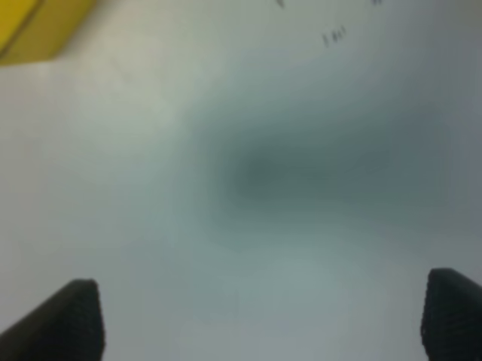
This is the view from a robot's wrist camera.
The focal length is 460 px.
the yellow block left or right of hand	left
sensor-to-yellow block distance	16.7cm
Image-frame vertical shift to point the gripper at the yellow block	up
